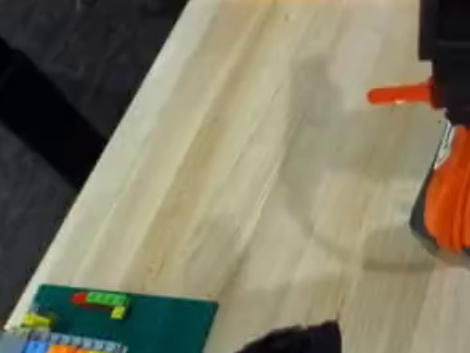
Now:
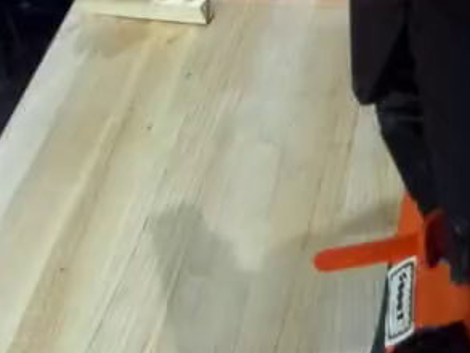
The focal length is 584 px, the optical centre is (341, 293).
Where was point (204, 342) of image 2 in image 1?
[312, 171]
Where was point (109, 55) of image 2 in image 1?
out of view
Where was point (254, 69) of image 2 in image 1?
out of view
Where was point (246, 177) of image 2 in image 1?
[355, 57]
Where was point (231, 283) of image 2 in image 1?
[335, 132]
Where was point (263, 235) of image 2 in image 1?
[363, 99]
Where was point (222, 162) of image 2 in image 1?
[339, 46]
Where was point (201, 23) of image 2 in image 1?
out of view
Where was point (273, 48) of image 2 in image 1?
out of view
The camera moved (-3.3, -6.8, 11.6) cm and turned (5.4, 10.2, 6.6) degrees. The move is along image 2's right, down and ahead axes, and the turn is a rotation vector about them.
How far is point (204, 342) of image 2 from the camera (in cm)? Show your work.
In image 1: (312, 171)
Lens distortion: small
Corrected for the turn = (312, 171) rotated by (-5.4, -10.2, -6.6) degrees = (196, 235)
Shift in y = 235 − 342 = -107 px
Pixels from centre = 235 − 293 = -58 px
Depth = (focal length × move down − pixels from centre × move ahead) / shift = (584 × (-6.8) − (-58) × 11.6) / (-107) = (-3971.2 − (-672.8)) / (-107) = -3298.4 / (-107) = 30.8 cm
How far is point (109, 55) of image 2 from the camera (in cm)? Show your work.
In image 1: out of view, so can't triangulate
Estimated depth ≈ 45.8 cm
